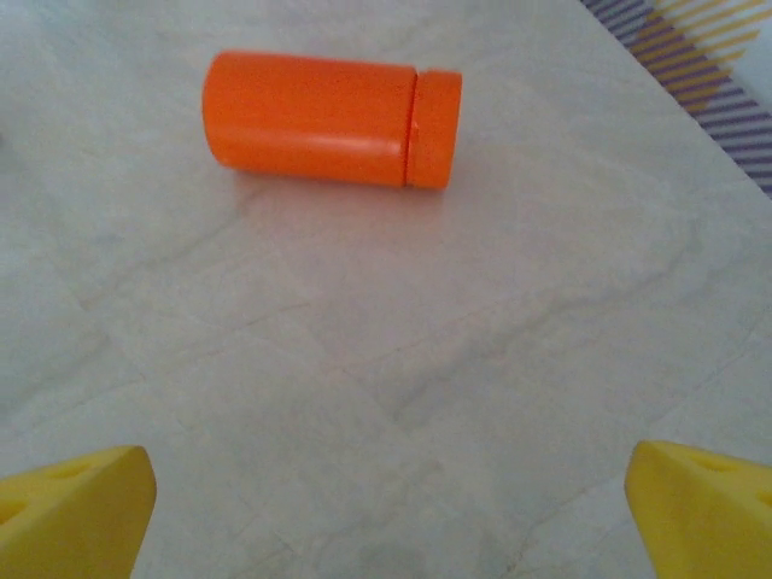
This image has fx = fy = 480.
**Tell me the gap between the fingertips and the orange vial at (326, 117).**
Approx. 15.1 centimetres.

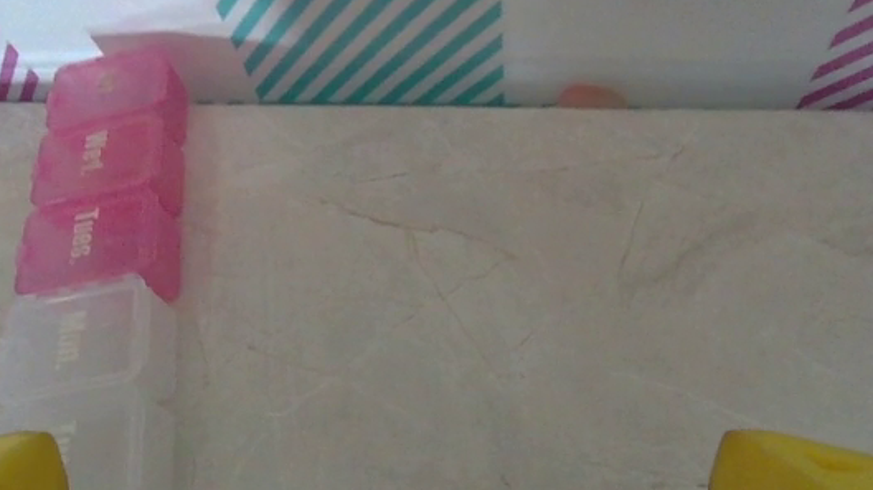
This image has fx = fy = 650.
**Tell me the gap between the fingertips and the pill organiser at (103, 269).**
Approx. 11.1 centimetres.

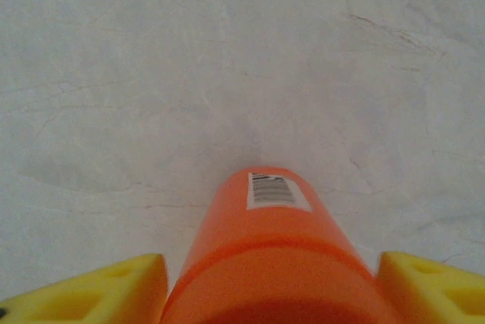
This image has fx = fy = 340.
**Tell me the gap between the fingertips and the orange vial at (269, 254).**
Approx. 2.3 centimetres.

